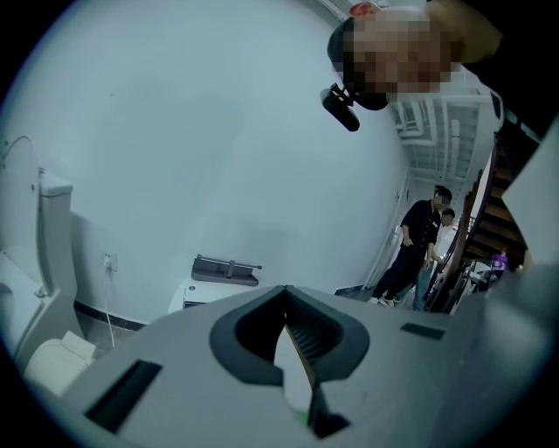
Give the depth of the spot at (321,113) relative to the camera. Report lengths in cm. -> 57.9cm
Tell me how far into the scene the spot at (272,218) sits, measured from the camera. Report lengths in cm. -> 60.6cm
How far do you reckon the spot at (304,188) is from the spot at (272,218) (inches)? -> 8.8in
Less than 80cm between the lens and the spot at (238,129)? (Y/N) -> Y
